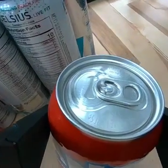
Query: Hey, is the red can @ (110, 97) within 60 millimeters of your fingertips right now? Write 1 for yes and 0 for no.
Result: 1
